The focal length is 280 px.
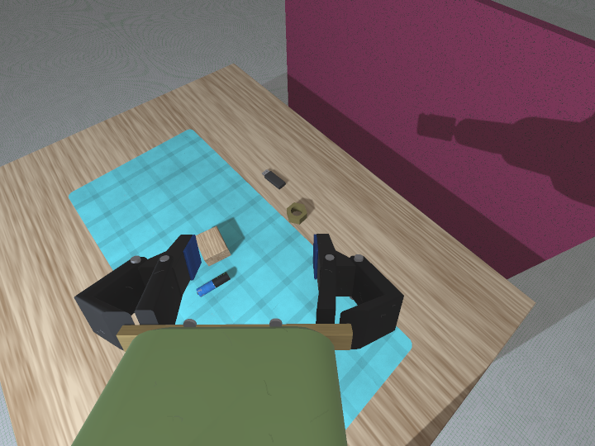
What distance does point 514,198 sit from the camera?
54.4cm

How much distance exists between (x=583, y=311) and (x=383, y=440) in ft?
4.171

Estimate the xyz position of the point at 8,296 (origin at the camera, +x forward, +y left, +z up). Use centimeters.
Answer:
(42.0, 43.9, -11.1)

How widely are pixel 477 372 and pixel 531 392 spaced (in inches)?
35.33

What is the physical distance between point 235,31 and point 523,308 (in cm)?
249.1

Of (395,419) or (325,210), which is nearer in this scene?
(395,419)

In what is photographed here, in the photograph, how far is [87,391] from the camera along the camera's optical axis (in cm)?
35.9

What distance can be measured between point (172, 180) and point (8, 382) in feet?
1.195

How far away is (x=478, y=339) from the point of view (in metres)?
0.391

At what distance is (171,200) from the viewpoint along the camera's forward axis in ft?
1.666

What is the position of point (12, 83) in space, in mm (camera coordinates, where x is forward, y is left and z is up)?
(1803, 1859, 909)

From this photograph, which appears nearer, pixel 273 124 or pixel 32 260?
pixel 32 260

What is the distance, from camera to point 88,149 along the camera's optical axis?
57.1 centimetres

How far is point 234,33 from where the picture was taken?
212.2cm

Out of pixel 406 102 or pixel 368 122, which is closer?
pixel 406 102

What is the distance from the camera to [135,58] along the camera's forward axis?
1.953 m

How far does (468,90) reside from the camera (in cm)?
49.6
